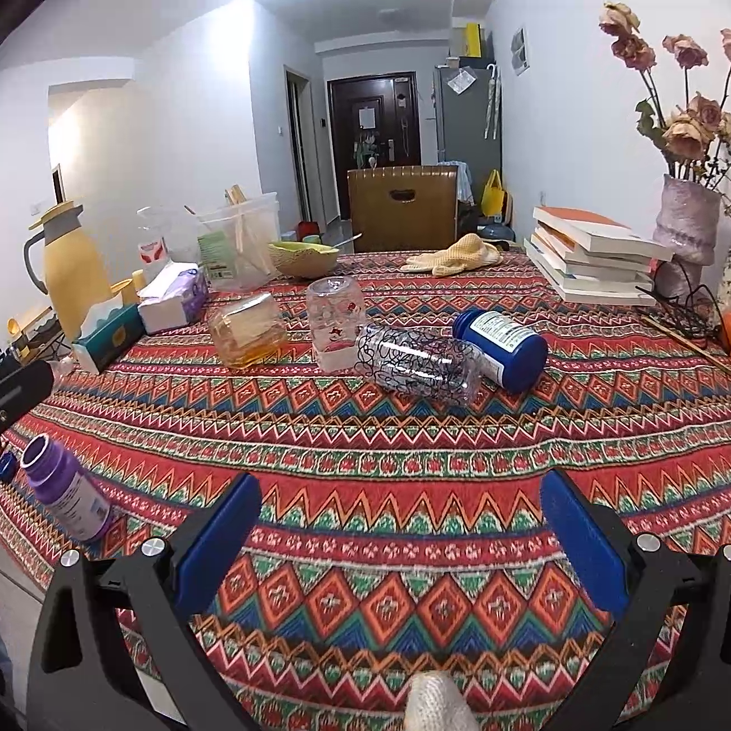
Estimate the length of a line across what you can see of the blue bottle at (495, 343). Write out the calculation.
Actual span ≈ 10.7 cm
Opposite edges: (458, 316), (540, 375)
Apparent span = √((540 − 458)² + (375 − 316)²) = 101 px
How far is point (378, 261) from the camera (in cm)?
69.7
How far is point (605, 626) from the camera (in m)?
0.147
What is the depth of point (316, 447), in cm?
29.8
